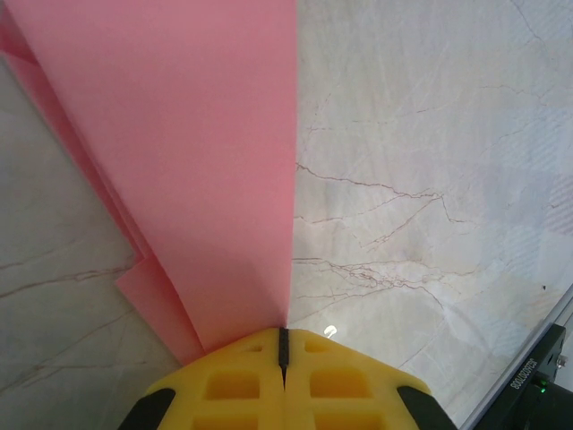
distance camera to point (324,297) (millimetres) = 104
point (428,161) depth value (millimetres) = 125
paper position in the image = (197,161)
